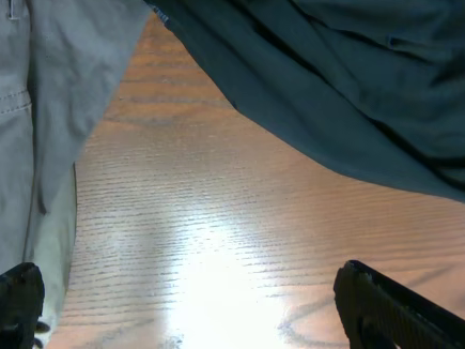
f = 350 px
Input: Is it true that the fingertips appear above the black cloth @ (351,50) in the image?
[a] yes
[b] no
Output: [b] no
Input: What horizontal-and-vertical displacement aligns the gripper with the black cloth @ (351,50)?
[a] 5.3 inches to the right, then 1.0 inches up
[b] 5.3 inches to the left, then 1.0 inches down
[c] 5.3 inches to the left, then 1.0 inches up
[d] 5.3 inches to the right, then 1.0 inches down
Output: [a] 5.3 inches to the right, then 1.0 inches up
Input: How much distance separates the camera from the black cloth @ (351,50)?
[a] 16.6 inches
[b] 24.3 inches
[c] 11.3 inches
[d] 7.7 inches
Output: [c] 11.3 inches
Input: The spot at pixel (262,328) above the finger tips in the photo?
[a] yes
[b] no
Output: [b] no
